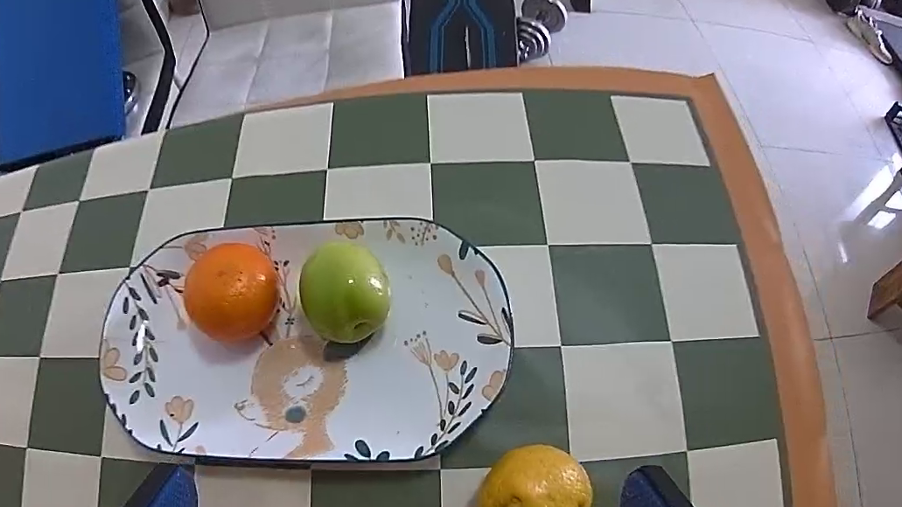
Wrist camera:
Input: With the gripper camera view in mind, would the glossy green apple be wider than 0.13 metres?
Output: Nope
Input: Taking the glossy green apple as the fixed target, in which direction, right or left, must the yellow lemon travel within the frame?
Output: left
Input: In the displayed image, does the glossy green apple lie down or up relative to the yellow lemon?
Output: up
Input: If the robot picked up the yellow lemon, which horizontal direction would it need to carry it to reach the round orange at 229,293?
Output: left
Input: Going by the image alone, is the oval floral ceramic plate at 452,353 on the right or the left of the round orange at 229,293?
Output: right
Input: Tell me whether the yellow lemon needs to go down or up in the image to reach the oval floral ceramic plate at 452,353.
Output: up
